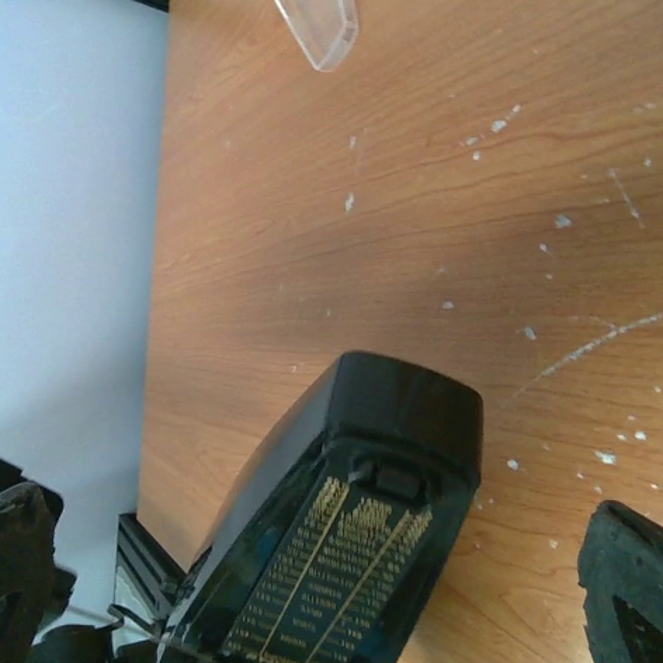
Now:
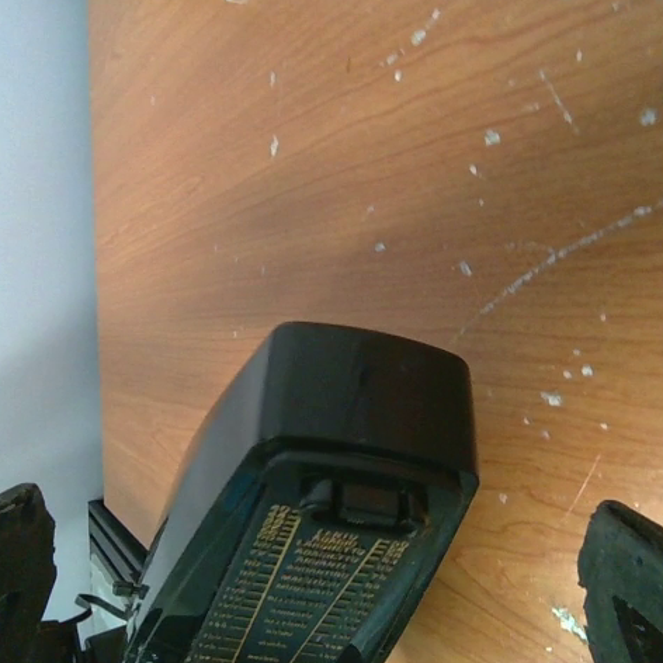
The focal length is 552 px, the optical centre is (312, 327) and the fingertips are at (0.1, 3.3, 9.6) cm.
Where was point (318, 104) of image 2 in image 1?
[396, 170]
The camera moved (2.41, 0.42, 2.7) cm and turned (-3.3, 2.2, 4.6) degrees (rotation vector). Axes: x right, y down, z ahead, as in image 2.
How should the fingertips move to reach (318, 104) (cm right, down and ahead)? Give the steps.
Same point in image 1: (396, 170)
Lens distortion: small
Without the rotation = (396, 170) rotated by (3.3, -2.2, -4.6) degrees = (362, 130)
Shift in x = 362 - 318 = 44 px
Pixels from centre = 362 - 312 = 50 px
Depth = (focal length · move right - pixels from centre · move ahead) / shift = (552 · 2.41 - 50 · 2.7) / 44 = (1330.32 - 135) / 44 = 1195.32 / 44 = 27.2 cm
Right of the camera = (x - centre x) · depth / focal length = (318 - 312) · 27.2 / 552 = 0.3 cm
Down from the camera = (y - centre y) · depth / focal length = (104 - 327) · 27.2 / 552 = -11.0 cm
Offset = (right, down, depth) - fingertips = (0.3, -11.0, 27.2) - (0.1, 3.3, 9.6) = (0.2, -14.3, 17.6) cm
Between the fingers? no
